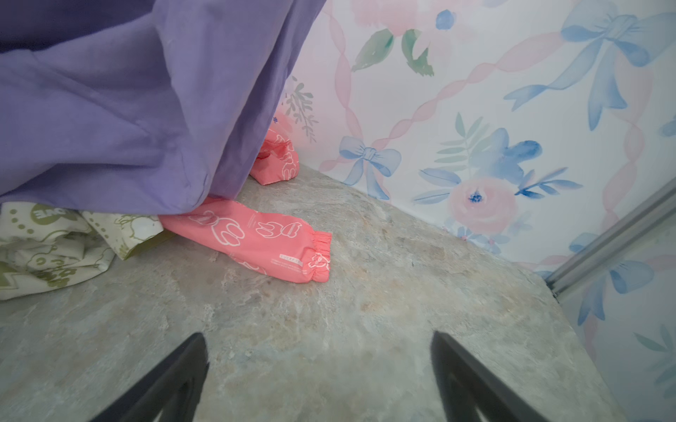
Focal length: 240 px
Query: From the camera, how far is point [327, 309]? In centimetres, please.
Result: 30.4 cm.
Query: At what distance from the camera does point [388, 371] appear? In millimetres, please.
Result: 269 mm.
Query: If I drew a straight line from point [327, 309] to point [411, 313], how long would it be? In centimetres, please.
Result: 12.8 cm.
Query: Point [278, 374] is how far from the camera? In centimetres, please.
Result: 23.5 cm.
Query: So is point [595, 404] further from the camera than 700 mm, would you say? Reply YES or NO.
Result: NO.
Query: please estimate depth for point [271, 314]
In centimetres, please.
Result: 27.7 cm.
